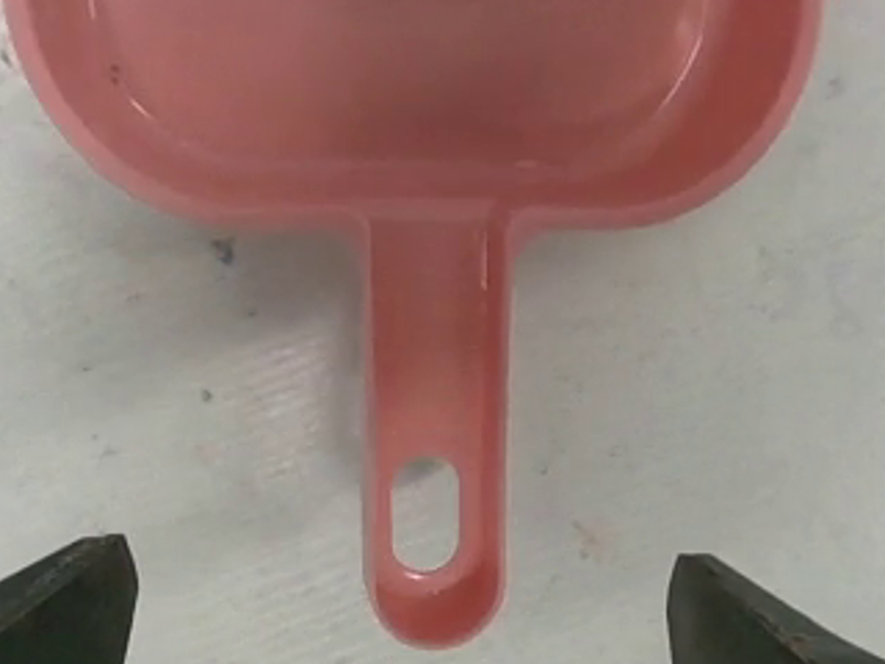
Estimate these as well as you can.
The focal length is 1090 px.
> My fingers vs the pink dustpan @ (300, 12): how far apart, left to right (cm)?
Left by 2.1 centimetres.
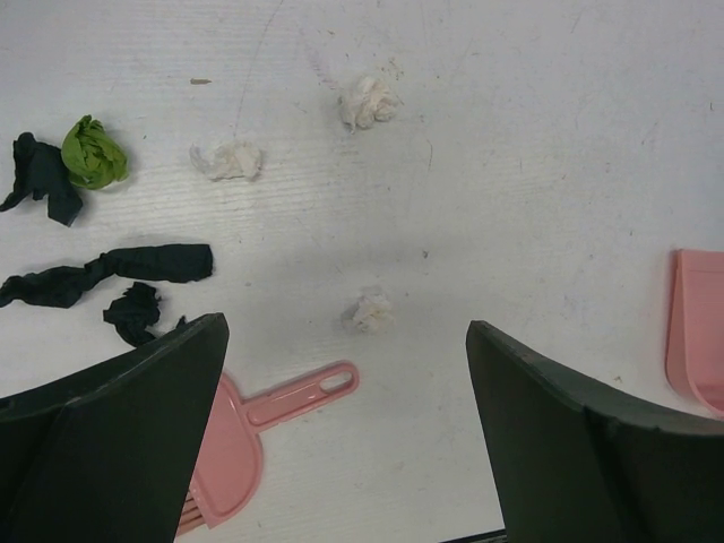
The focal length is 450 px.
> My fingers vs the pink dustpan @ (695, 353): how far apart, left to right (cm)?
Right by 27.7 centimetres.
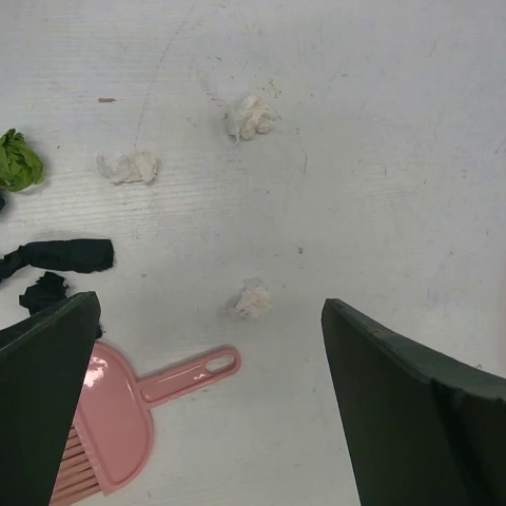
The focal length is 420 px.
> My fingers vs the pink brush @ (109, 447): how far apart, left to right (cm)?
Left by 8.1 centimetres.
